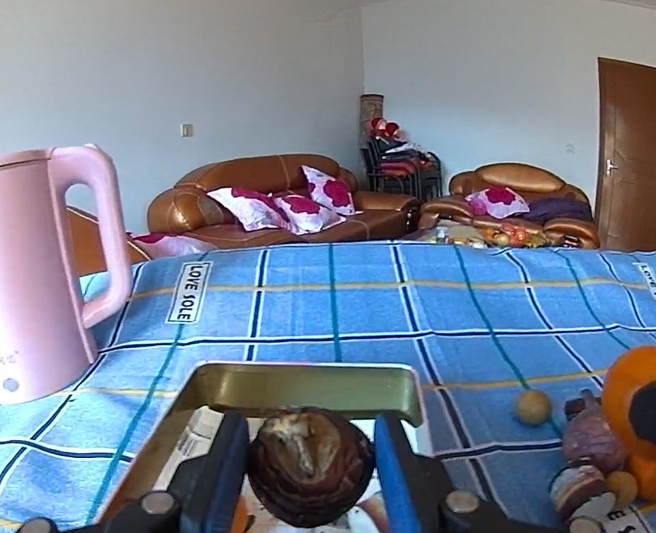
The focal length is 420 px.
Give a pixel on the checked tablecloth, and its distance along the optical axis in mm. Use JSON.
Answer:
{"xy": [336, 302], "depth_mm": 426}

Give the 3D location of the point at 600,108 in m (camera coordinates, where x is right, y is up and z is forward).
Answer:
(2.684, 1.654, 3.289)

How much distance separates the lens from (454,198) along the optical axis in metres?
3.54

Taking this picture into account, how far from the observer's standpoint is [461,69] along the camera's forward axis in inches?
153.68

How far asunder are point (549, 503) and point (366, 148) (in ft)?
13.74

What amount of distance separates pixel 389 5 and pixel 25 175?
4.90 m

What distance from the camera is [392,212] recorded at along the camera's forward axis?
132.01 inches

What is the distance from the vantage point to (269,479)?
0.10m

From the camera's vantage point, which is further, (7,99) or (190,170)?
(190,170)

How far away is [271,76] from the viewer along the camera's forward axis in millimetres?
3239

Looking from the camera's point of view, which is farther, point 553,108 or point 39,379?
point 553,108

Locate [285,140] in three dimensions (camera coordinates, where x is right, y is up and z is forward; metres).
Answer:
(-0.356, 1.100, 3.495)

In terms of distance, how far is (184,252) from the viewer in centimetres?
144.3

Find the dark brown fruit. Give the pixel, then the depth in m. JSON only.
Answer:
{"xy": [310, 466], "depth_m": 0.101}

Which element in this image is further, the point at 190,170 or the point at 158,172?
the point at 190,170

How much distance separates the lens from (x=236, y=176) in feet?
9.07

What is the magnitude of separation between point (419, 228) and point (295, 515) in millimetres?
3464

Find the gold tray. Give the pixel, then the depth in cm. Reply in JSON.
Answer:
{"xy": [309, 384], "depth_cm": 27.2}

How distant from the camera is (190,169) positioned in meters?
2.72

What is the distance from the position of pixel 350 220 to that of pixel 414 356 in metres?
2.64
